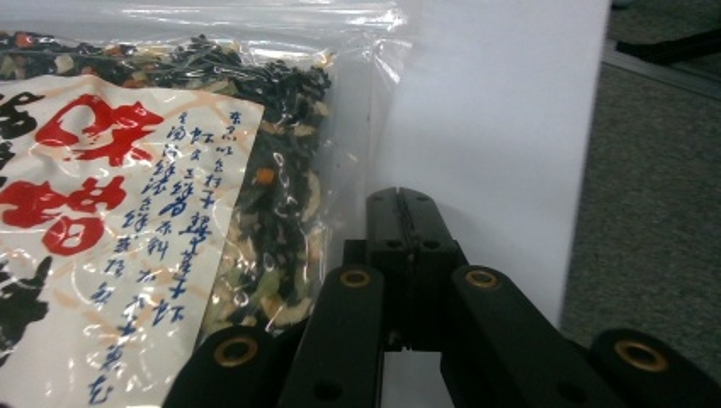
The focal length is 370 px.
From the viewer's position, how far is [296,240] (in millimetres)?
88

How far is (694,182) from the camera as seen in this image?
0.878 meters

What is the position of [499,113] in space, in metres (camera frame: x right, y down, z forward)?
(0.048, -0.031, 0.127)

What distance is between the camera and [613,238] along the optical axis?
0.828 meters

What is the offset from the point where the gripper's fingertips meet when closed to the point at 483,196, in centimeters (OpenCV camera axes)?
(3.0, -0.9, 0.3)

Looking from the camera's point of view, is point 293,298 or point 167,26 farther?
point 167,26

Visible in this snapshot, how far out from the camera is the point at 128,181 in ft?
0.294

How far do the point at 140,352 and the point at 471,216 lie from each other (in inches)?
3.74

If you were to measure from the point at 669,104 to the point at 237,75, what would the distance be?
48.16 inches

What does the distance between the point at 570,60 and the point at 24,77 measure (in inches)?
6.96

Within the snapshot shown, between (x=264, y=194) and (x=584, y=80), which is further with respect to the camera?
(x=584, y=80)

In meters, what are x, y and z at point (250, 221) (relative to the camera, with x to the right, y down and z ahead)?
(-0.026, 0.004, 0.087)

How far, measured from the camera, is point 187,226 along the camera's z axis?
0.275ft

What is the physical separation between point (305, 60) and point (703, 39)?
1276mm

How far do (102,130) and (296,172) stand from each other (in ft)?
0.170

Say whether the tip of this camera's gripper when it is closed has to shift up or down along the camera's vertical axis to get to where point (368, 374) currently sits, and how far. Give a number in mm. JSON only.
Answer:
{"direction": "down", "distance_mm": 17}

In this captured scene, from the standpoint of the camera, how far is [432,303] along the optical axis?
78 millimetres

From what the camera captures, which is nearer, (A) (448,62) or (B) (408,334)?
(B) (408,334)

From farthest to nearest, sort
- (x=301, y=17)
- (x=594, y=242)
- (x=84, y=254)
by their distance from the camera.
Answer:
1. (x=594, y=242)
2. (x=301, y=17)
3. (x=84, y=254)

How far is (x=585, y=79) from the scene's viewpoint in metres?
0.134

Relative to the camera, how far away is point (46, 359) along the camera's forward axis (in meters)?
0.093

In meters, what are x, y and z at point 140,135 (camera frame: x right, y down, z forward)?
(-0.056, -0.018, 0.094)

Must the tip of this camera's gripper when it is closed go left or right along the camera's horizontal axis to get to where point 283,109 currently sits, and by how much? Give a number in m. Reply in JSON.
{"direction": "left", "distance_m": 0.029}

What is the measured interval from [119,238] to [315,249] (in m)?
0.050

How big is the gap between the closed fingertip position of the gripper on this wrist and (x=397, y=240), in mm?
32

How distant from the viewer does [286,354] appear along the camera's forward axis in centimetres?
6.1

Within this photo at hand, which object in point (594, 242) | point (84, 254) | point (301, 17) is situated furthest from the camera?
point (594, 242)
